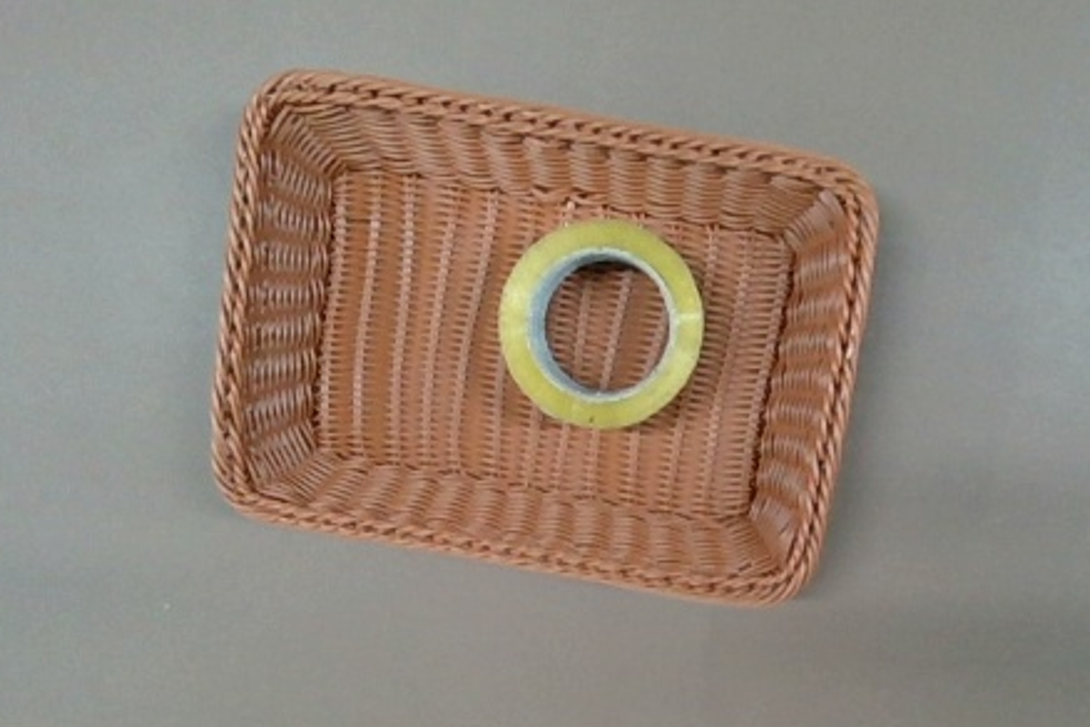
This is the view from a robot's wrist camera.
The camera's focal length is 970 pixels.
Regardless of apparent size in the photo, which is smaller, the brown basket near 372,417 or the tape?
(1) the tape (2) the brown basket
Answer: (1) the tape
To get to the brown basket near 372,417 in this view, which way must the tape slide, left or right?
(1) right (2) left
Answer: (2) left
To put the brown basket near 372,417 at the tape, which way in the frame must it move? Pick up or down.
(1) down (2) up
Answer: (2) up
